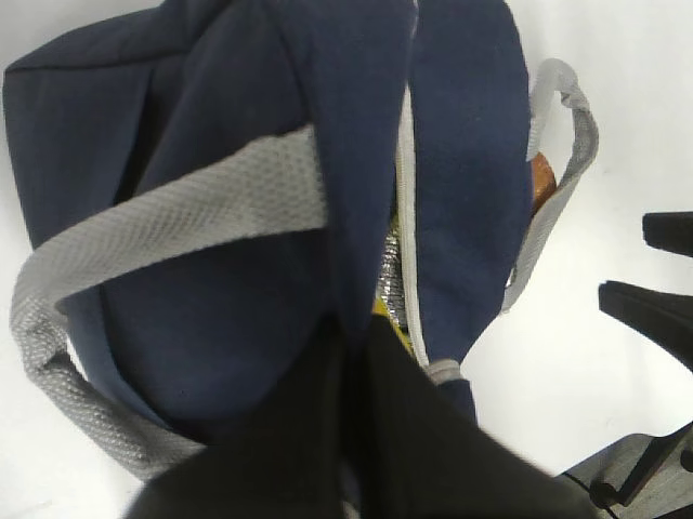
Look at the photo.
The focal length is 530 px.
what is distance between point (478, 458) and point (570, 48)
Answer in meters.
approx. 0.371 meters

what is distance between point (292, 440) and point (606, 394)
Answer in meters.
approx. 0.423 meters

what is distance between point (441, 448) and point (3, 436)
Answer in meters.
approx. 0.282 meters

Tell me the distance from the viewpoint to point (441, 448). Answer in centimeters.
approx. 6.8 centimeters

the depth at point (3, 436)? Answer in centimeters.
approx. 26.9 centimeters

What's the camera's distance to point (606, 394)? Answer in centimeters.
approx. 42.2 centimeters

